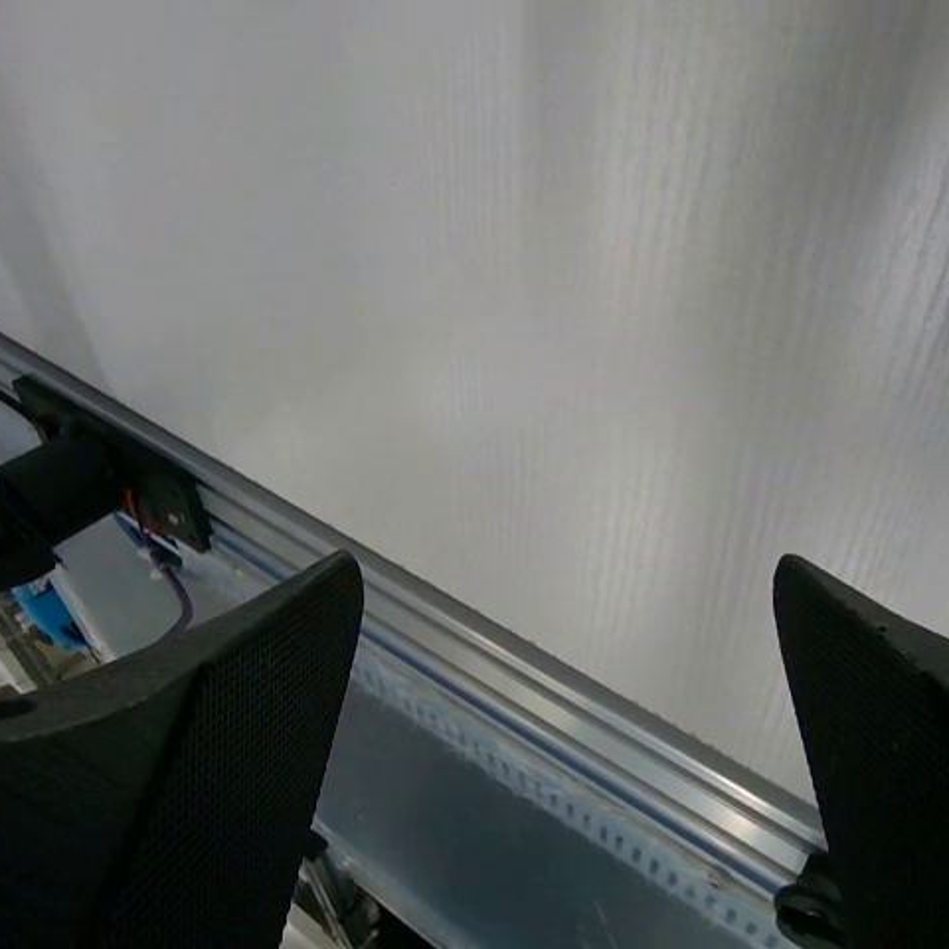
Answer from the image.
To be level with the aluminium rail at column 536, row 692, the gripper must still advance 8 cm.
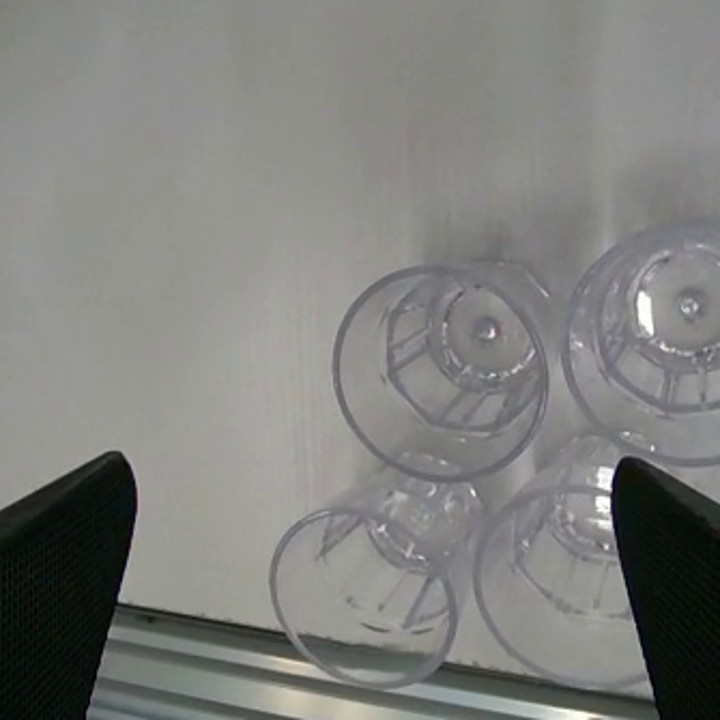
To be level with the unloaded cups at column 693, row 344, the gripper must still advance 16 cm.
